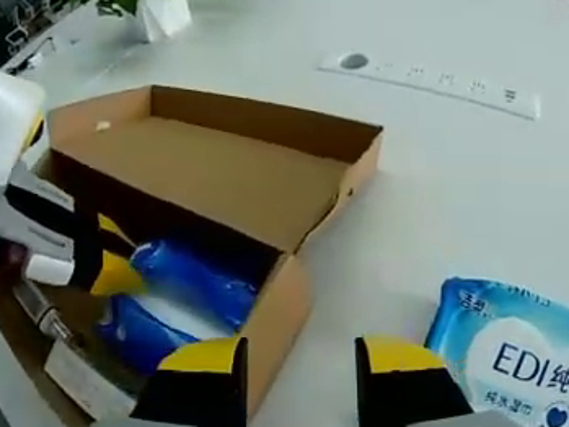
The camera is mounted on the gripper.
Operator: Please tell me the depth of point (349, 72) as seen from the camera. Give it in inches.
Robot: 16.3
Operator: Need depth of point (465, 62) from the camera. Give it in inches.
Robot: 15.3
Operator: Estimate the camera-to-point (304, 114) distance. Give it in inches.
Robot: 12.1
